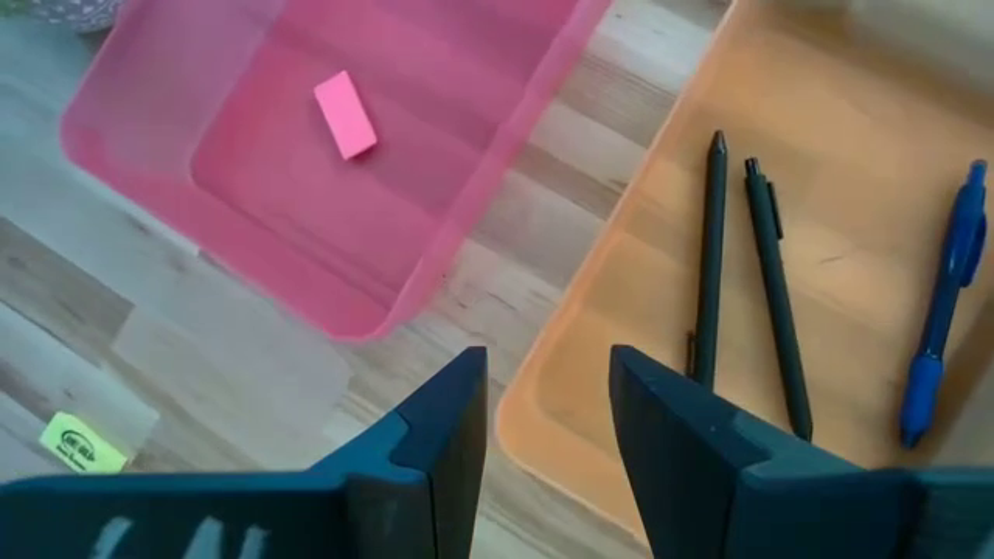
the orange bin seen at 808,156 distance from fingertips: 8.9 in.
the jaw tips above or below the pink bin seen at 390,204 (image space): Below.
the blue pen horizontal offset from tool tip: Right: 7.8 in.
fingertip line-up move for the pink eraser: Left: 4.0 in, up: 1.7 in.
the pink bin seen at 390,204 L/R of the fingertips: Left.
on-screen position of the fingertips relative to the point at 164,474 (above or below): Above.
